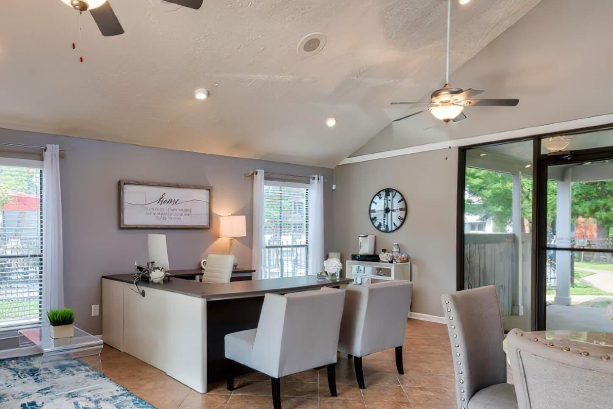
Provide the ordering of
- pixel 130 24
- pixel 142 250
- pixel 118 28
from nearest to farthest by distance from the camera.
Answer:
pixel 118 28
pixel 130 24
pixel 142 250

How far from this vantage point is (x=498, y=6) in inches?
182

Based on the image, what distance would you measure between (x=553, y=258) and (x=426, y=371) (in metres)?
2.16

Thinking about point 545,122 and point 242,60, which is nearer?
point 242,60

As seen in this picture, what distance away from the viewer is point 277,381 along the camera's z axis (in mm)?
2800

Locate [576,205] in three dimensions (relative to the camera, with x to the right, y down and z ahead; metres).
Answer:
(2.84, 0.04, 4.84)

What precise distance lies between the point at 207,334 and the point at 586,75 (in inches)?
177

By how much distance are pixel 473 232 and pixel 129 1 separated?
15.1 feet

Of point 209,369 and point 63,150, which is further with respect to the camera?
point 63,150

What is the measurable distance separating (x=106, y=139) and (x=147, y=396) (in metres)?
2.97

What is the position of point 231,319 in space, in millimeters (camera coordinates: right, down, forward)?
(-669, 1011, 3593)

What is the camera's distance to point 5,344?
152 inches

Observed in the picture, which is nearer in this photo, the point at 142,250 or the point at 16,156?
the point at 16,156

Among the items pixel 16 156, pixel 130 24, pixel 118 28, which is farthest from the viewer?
pixel 16 156

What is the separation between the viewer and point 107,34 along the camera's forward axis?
2377 millimetres

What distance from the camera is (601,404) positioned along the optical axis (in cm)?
119

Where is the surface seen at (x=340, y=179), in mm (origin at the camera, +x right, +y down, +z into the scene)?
(516, -384, 7215)

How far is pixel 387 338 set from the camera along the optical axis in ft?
11.6

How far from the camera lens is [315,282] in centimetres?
382

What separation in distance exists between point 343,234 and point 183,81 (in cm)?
383

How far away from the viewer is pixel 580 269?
4763 mm

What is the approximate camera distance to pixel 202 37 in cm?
372

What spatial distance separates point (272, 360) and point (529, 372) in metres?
1.81
